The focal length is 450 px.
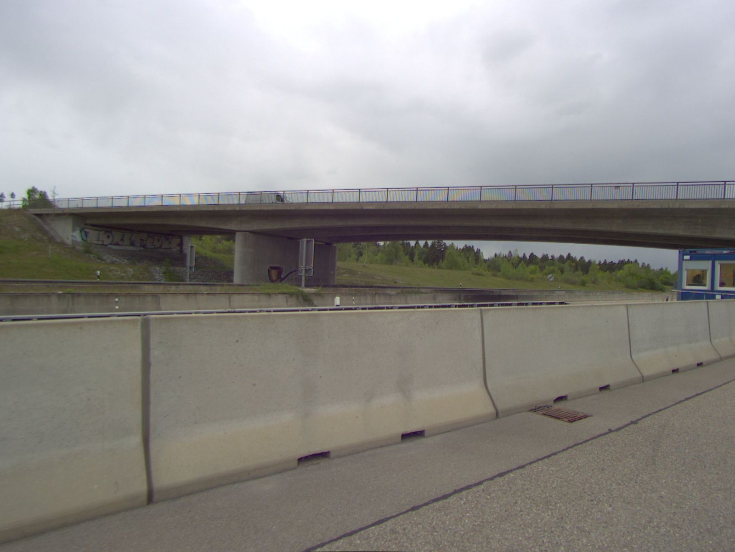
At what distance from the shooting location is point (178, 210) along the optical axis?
46685mm

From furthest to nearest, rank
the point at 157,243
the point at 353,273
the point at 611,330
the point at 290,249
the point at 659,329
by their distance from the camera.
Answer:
the point at 353,273
the point at 157,243
the point at 290,249
the point at 659,329
the point at 611,330

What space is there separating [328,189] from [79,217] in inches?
1351

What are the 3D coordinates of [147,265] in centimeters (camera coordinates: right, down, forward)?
(-2293, -102, 4680)

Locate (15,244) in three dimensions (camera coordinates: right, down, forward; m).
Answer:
(-36.38, -3.14, 46.39)

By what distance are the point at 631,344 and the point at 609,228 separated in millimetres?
29257

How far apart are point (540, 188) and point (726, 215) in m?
11.9

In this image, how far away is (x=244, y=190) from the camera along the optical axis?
49.0 metres

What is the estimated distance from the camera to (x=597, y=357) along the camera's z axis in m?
6.55

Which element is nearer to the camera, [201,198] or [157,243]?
[201,198]

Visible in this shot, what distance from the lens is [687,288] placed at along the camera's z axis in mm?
19967

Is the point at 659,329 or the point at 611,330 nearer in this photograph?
the point at 611,330

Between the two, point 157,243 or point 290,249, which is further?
point 157,243

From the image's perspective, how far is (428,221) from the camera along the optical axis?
37810mm

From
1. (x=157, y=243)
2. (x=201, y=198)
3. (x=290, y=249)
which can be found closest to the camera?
(x=201, y=198)

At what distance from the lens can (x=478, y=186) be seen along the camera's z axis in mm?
34458

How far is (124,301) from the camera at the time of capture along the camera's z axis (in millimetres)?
19126

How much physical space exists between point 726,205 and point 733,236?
296 cm

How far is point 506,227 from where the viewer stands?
40350 millimetres

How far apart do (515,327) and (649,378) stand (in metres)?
3.22

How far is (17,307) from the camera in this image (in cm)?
1644

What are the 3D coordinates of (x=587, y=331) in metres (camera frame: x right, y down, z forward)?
(3.13, 0.76, 6.47)

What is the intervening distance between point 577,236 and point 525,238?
6.21 m
